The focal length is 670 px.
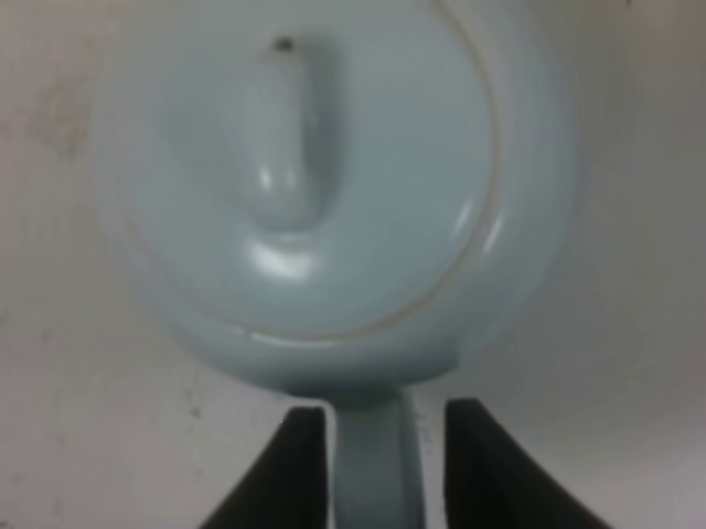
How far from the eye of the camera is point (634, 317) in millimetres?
156

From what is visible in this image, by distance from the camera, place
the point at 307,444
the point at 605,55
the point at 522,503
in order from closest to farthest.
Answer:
1. the point at 522,503
2. the point at 307,444
3. the point at 605,55

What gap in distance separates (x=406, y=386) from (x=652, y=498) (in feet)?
0.205

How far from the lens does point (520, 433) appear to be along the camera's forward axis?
16.1 cm

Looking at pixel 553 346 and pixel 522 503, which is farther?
pixel 553 346

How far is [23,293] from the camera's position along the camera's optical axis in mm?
176

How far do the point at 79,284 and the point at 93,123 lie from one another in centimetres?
4.1

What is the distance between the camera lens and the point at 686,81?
15.1cm

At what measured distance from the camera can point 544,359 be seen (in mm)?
159

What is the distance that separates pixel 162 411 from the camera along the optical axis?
0.567 ft

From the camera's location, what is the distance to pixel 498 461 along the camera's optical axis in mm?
99

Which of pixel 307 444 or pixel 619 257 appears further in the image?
pixel 619 257

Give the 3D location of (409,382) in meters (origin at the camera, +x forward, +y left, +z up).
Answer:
(0.160, -0.013, -0.028)

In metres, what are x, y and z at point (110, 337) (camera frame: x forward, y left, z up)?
(0.174, 0.063, -0.018)

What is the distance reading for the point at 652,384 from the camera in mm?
157

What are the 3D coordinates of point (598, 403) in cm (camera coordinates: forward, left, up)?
(15.8, -5.7, -3.2)

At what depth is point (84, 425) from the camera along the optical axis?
0.577 feet

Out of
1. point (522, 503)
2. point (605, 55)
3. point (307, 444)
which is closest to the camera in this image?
point (522, 503)

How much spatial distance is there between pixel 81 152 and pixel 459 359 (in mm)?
108

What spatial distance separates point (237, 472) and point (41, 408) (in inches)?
2.15

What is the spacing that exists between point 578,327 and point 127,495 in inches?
4.77

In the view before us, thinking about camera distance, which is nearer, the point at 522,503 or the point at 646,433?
the point at 522,503

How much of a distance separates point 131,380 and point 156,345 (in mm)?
11
